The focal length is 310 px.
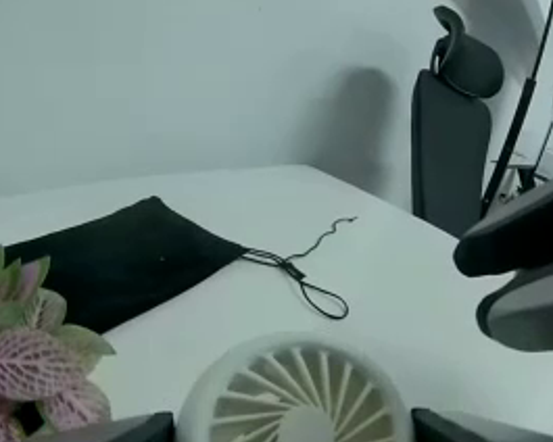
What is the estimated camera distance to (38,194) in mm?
358

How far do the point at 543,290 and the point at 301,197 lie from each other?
396 mm

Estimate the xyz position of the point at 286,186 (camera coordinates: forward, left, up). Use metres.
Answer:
(0.508, -0.016, 0.056)

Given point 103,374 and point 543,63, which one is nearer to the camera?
point 103,374

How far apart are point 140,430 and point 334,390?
0.06 meters

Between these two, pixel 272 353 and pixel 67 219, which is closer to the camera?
pixel 272 353

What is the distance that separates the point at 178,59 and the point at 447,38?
57.7 centimetres

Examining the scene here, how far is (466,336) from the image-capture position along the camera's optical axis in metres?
0.23

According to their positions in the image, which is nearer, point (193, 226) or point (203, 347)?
point (203, 347)

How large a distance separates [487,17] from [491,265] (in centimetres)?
146.7

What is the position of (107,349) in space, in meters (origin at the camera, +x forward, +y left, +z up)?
(0.108, 0.066, -0.048)

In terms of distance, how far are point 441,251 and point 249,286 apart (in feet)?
0.89

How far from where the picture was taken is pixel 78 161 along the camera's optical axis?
0.44m

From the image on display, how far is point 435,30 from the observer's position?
87.2cm

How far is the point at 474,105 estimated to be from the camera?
0.72 m

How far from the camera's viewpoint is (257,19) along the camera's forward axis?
52.9cm

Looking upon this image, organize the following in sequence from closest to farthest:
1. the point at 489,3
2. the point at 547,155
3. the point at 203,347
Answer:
the point at 203,347, the point at 489,3, the point at 547,155

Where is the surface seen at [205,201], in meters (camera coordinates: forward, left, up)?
(0.406, 0.092, 0.026)

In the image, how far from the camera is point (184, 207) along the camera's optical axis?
0.38m

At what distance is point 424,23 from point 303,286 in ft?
3.13

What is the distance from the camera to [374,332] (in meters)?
0.23

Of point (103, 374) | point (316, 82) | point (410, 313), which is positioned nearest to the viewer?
point (103, 374)

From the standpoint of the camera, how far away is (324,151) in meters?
0.79
